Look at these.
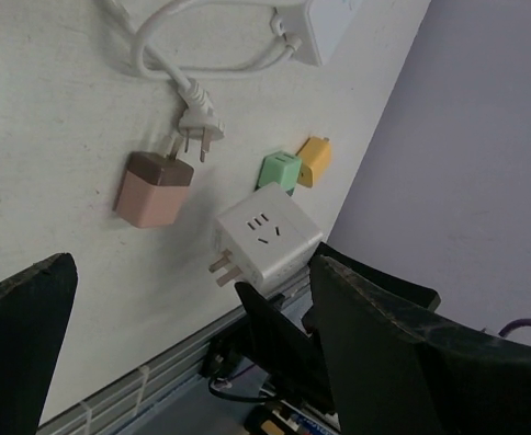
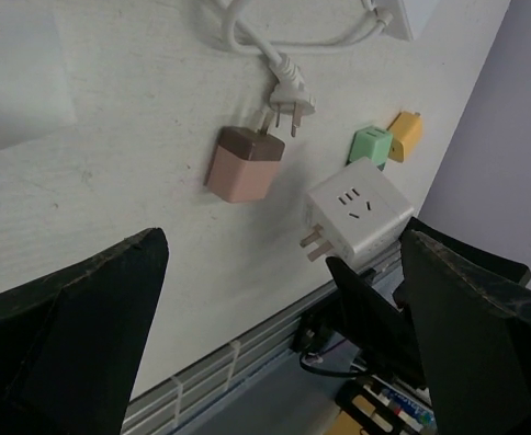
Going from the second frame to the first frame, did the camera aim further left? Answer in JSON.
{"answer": "no"}
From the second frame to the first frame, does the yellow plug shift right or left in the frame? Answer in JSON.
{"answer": "left"}
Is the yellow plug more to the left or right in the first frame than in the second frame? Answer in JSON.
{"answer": "left"}
